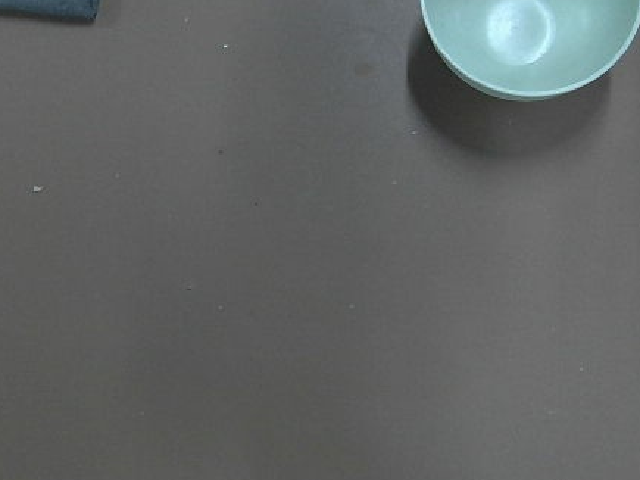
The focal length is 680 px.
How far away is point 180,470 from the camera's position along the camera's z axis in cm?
44.1

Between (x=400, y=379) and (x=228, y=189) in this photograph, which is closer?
(x=400, y=379)

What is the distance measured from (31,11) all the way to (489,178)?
33.6 cm

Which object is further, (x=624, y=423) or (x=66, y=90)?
(x=66, y=90)

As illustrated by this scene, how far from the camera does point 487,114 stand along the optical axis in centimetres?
44.7

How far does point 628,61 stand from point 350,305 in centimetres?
24.6

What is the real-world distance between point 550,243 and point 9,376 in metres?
0.365

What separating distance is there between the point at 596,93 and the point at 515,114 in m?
0.055

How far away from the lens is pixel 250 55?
0.472 m

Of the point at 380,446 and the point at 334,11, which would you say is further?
the point at 334,11

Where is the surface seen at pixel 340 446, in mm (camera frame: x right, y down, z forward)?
(13, 131, 431)

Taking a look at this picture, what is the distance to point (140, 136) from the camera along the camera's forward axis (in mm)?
475

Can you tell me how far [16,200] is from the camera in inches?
18.88

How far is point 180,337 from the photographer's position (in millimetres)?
452

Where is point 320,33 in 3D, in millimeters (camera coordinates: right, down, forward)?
(0, -142, 468)

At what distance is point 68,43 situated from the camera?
490mm

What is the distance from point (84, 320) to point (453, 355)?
243 mm

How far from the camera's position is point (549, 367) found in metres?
0.421

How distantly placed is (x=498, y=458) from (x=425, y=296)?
0.110 m

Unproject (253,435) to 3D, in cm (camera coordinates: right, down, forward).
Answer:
(-4.2, 12.5, 43.9)

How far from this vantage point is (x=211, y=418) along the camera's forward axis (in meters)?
0.443
